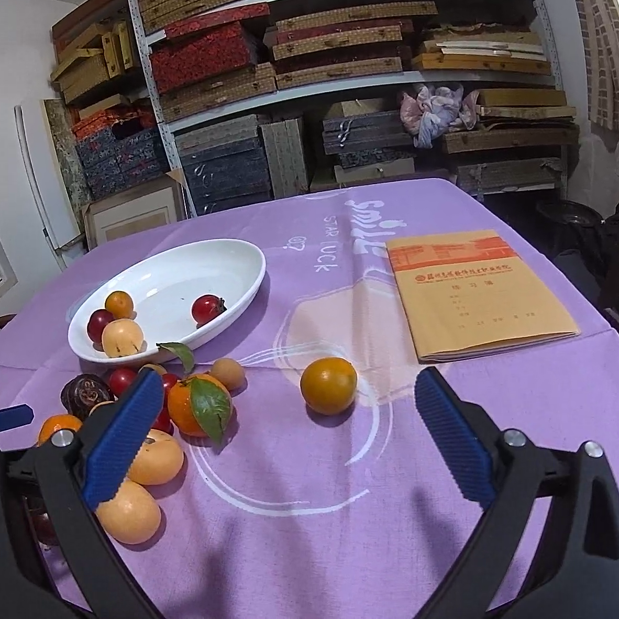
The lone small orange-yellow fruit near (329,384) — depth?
19.2 centimetres.
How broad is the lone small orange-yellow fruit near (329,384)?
3.7 centimetres.
